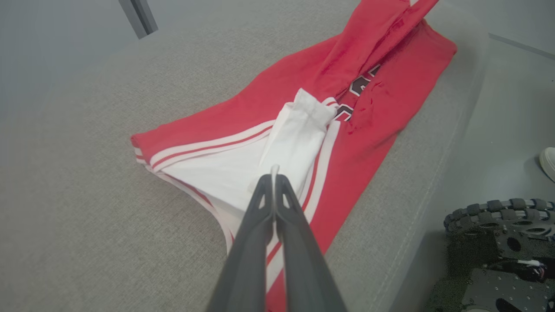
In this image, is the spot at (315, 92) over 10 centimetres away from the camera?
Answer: yes
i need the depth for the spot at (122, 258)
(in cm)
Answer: 15.4 centimetres
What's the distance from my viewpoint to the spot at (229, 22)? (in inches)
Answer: 13.3 inches
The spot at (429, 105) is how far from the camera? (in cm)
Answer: 25.1 centimetres
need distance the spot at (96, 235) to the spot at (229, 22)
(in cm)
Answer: 34.2 centimetres
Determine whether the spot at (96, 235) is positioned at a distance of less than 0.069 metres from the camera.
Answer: no
